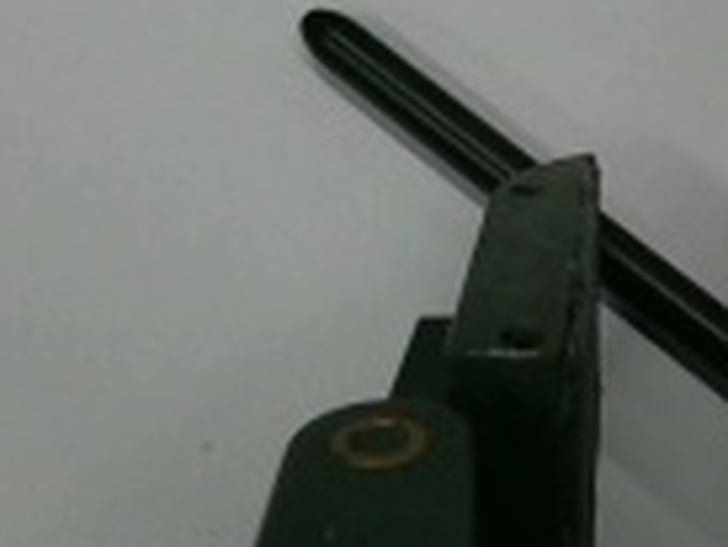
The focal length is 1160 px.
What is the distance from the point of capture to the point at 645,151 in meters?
0.113

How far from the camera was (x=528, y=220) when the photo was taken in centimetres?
8.3

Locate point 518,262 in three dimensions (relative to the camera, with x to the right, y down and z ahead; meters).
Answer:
(0.010, -0.001, 0.078)

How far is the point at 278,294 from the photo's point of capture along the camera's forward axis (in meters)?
0.118

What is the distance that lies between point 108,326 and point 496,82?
45 millimetres

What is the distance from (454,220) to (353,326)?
0.014m

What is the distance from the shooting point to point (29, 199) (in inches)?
4.98

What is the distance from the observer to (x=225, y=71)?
12.6 centimetres

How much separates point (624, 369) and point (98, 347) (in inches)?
1.99

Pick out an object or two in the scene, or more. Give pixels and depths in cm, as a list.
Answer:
- stick-like handle (714, 347): 10.6 cm

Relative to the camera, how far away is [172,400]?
0.385 ft

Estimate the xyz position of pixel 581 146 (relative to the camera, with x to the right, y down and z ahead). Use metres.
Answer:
(0.022, -0.013, 0.115)

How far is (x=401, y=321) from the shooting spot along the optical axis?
0.375 feet

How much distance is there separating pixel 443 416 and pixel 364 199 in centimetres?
5.1

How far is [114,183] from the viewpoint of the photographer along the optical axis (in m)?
0.125
